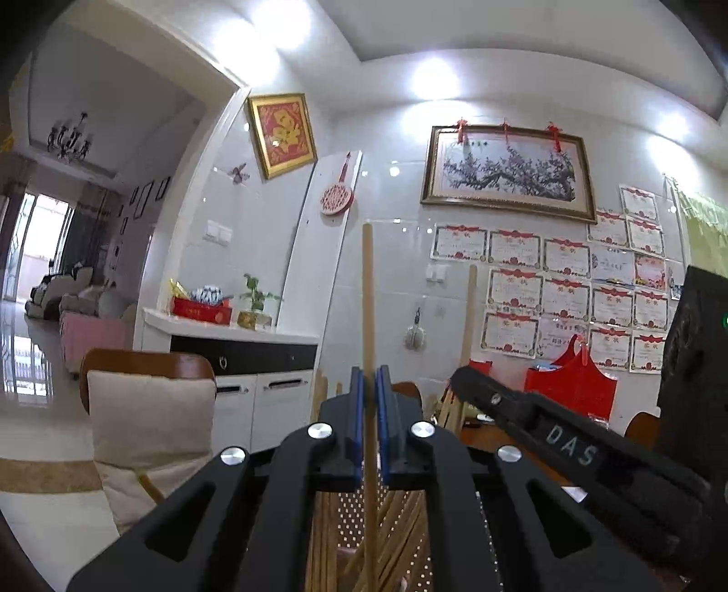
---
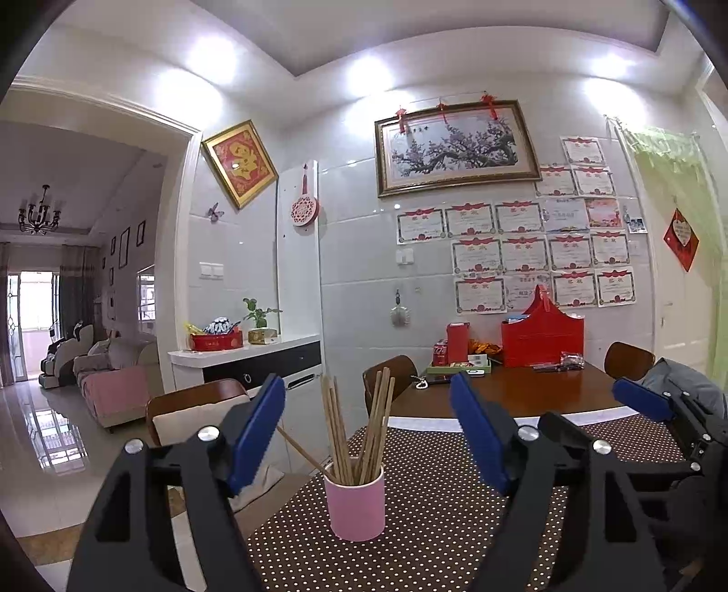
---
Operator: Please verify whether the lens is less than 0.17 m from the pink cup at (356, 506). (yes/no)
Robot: no
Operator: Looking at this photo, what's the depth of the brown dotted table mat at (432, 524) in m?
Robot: About 0.3 m from the camera.
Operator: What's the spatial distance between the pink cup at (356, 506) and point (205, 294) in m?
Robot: I'd say 1.4 m.
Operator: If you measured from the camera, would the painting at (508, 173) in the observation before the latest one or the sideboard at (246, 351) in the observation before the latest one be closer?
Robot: The sideboard, by the look of it.
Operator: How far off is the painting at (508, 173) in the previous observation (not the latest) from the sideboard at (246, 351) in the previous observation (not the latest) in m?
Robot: Roughly 1.6 m.
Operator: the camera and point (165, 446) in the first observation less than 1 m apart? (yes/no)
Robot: yes
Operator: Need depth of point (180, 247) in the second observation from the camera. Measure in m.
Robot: I'd say 1.2 m.
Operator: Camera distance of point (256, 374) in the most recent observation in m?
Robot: 1.2 m, roughly.
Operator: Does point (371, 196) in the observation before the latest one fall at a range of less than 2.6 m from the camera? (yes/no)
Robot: yes
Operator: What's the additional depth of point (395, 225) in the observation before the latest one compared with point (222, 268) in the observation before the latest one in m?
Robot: 0.2 m more distance.
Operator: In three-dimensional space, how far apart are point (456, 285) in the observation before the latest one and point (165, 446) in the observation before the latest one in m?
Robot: They're about 1.3 m apart.
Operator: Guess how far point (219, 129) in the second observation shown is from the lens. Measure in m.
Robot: 1.3 m from the camera.
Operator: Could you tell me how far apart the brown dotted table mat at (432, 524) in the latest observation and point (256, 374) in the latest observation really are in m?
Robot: About 1.1 m, straight-line.
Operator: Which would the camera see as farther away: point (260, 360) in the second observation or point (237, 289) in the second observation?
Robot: Probably point (237, 289) in the second observation.
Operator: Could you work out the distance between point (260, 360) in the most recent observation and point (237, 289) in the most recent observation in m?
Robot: ~0.5 m
